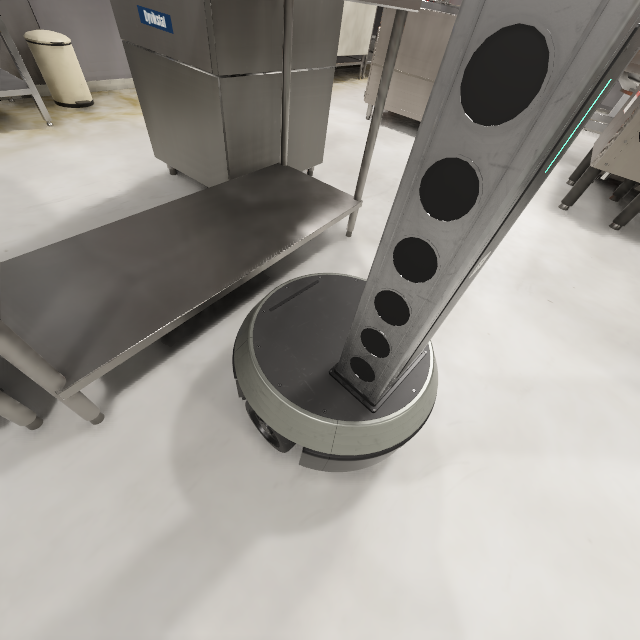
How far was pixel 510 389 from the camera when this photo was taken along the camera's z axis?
3.296 ft

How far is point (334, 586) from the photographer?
614 mm

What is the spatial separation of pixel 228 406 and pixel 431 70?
9.975ft

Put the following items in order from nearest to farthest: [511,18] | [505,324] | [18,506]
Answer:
[511,18]
[18,506]
[505,324]

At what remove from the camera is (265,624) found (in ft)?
1.854

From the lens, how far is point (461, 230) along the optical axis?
307 millimetres

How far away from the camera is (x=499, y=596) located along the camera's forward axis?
640mm

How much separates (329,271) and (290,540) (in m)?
0.968

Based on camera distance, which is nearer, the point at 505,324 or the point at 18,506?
the point at 18,506

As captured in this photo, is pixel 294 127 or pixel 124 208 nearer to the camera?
pixel 124 208

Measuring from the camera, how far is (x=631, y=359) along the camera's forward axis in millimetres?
1181

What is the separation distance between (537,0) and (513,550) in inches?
38.81

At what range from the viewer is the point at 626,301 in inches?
56.91

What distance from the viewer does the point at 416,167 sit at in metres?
0.307

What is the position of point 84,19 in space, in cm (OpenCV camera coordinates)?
(-175.9, -224.4, 213.4)

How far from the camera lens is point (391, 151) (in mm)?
2404

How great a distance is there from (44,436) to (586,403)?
1663mm

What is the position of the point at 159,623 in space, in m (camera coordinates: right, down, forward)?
(-0.308, 0.582, 0.548)

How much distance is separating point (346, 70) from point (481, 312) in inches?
201.10

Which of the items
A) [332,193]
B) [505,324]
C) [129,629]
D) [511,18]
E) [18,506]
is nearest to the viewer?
[511,18]

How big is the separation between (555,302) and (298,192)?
1321 millimetres

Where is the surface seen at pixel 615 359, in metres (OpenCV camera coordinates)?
(1.209, 0.162, 1.169)

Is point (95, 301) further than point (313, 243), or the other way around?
point (313, 243)
